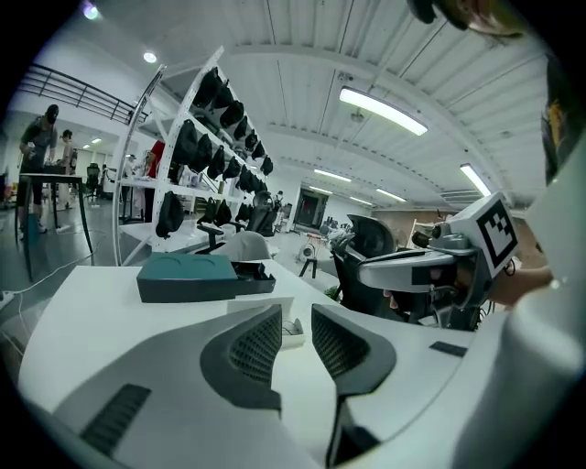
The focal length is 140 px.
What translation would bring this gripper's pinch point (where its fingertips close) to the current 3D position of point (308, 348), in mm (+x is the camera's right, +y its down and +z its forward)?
(20, 191, 141)

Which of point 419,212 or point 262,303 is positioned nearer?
point 262,303

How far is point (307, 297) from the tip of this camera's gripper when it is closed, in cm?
38.4

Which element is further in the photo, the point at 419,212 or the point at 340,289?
the point at 419,212

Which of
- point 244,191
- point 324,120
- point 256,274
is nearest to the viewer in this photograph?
point 256,274

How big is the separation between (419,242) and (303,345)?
1229 mm

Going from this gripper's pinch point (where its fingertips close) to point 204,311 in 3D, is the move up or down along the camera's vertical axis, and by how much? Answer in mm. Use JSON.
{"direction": "down", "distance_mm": 126}

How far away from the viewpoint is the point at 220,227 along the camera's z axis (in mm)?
1294

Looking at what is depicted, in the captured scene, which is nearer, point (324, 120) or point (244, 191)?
point (244, 191)

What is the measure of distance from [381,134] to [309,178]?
245.2 cm

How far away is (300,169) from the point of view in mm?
4062

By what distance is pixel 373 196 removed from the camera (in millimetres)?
4242

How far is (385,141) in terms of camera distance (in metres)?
2.170

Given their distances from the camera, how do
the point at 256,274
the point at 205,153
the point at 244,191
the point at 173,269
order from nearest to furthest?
1. the point at 173,269
2. the point at 256,274
3. the point at 205,153
4. the point at 244,191

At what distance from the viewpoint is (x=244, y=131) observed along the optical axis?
1103 mm

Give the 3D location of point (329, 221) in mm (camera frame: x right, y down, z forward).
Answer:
(1136, -500, 4548)

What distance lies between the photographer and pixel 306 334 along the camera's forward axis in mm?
292

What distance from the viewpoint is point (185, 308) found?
255mm

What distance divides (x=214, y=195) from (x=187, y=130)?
61.0cm

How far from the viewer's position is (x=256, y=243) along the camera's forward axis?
3.665ft

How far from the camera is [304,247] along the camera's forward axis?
3117mm

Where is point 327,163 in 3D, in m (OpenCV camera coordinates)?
(0.998, -2.266, 3.967)

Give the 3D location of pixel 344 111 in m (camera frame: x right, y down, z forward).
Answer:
(0.835, -2.113, 1.795)

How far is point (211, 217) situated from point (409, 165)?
13.528 ft

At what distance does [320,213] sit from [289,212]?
101.0 cm

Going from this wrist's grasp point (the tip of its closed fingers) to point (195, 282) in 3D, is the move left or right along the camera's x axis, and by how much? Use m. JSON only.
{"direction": "left", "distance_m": 0.242}

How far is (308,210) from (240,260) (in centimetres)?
361.4
